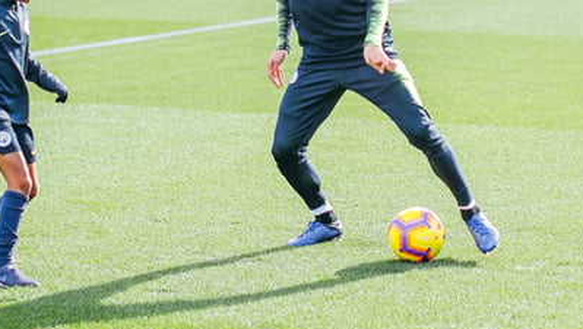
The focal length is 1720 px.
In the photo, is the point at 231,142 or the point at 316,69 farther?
the point at 231,142

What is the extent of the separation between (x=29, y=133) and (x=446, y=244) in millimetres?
1840

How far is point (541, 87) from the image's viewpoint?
11717 mm

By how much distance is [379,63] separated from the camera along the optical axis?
701 cm

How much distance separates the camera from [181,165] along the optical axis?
903cm

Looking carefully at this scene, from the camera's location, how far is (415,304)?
21.1ft

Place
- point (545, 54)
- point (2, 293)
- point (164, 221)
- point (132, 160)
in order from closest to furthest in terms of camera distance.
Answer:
point (2, 293) < point (164, 221) < point (132, 160) < point (545, 54)

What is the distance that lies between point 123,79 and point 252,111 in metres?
1.70

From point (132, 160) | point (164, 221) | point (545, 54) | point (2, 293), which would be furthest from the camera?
point (545, 54)

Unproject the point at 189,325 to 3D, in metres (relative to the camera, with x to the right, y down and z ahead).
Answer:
(-0.36, 0.57, 6.12)

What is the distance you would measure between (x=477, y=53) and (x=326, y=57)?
20.1ft

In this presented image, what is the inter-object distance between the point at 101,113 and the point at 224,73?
1.84 meters

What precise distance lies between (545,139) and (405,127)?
8.61 ft

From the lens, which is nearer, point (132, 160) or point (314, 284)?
point (314, 284)

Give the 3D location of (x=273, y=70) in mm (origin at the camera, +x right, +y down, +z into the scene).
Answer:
(-77, -412, 7562)

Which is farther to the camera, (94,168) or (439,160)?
(94,168)

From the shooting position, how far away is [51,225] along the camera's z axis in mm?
7719

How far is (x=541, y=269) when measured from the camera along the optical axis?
22.6 ft

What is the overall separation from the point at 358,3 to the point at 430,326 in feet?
5.91

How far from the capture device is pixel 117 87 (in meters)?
11.8

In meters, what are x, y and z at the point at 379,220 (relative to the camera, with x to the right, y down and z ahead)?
(0.40, 0.25, 7.87)

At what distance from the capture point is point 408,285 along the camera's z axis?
6.69 meters

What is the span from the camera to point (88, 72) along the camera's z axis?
12.5m
